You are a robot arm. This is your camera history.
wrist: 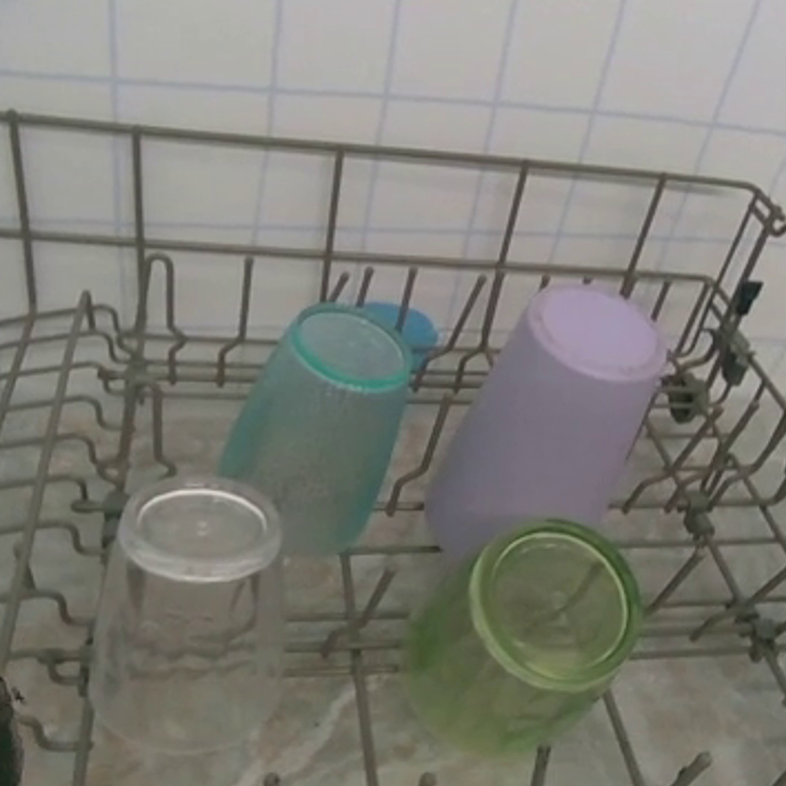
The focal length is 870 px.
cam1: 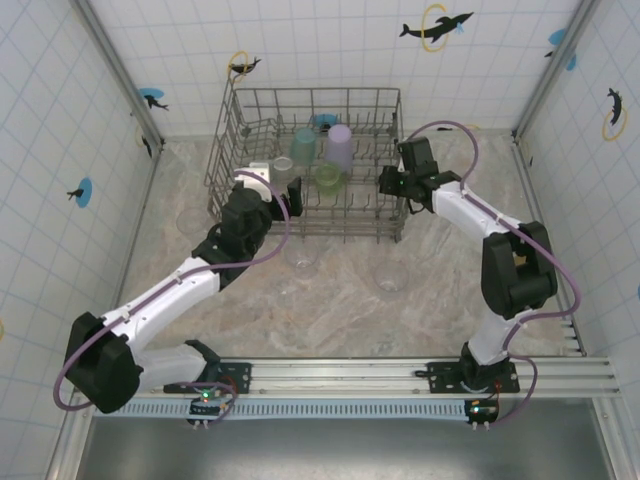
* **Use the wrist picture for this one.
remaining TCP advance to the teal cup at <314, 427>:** 24.6 cm
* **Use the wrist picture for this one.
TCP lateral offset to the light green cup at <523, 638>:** right: 3.3 cm
